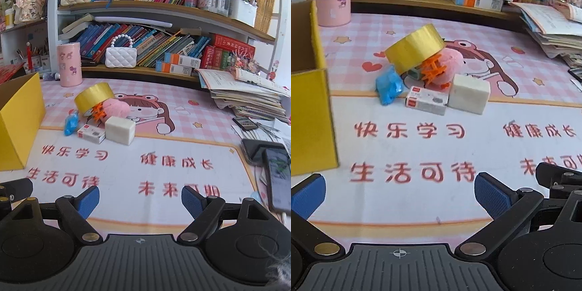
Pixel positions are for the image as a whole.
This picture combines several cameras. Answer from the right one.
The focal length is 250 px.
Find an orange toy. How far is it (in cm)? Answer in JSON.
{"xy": [433, 69], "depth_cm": 33.9}
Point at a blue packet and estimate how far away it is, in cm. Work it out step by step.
Location: (389, 86)
Endpoints: (377, 93), (401, 77)
Size in the image = sqrt((401 - 377)^2 + (93 - 77)^2) = 29 px
Physical size: about 3.8 cm
Depth = focal length * physical size / size in the image = 250 * 3.8 / 29 = 32.8 cm
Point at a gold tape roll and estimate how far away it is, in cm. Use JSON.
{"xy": [415, 47], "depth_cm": 33.5}
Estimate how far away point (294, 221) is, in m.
0.072
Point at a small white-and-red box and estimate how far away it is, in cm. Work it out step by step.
Location: (427, 101)
Endpoints: (407, 95), (445, 105)
Size in the image = sqrt((445 - 407)^2 + (105 - 95)^2) = 39 px
Physical size: about 5.3 cm
Depth = focal length * physical size / size in the image = 250 * 5.3 / 39 = 34.0 cm
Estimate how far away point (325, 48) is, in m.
0.452
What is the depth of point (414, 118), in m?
0.321
